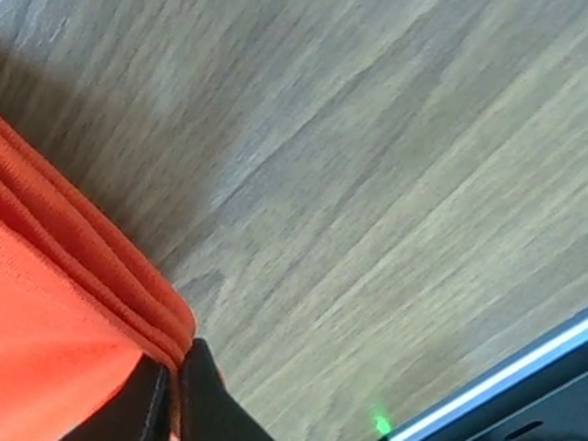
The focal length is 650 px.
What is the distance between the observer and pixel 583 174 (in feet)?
0.568

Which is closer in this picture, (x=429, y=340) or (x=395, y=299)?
(x=395, y=299)

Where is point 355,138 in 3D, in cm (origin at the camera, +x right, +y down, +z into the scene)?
(1.3, -1.8, 14.8)

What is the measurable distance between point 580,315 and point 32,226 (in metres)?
0.174

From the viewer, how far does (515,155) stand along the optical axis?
0.533 feet

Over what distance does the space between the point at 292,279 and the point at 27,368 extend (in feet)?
0.254

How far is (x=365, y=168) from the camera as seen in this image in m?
0.155

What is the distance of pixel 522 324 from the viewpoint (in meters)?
0.217

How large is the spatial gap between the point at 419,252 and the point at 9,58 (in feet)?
0.375

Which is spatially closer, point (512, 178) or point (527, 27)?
point (527, 27)

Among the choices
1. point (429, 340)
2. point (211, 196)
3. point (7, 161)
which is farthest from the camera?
point (429, 340)

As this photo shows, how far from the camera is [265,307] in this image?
0.601 ft

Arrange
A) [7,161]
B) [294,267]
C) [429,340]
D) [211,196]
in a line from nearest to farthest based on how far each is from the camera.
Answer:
[7,161]
[211,196]
[294,267]
[429,340]

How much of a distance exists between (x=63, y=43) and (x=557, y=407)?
0.223m

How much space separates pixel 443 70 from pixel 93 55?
0.071 meters

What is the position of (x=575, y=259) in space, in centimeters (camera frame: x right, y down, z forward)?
(8.0, 1.2, 19.8)

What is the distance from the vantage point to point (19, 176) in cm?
12.6

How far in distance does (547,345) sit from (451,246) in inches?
2.98

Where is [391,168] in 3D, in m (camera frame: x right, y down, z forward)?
(0.022, -0.012, 0.157)

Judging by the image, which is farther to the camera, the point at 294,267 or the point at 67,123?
the point at 294,267

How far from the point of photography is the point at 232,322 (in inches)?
7.29

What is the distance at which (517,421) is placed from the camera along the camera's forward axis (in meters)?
0.257

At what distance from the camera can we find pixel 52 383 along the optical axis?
0.571 feet
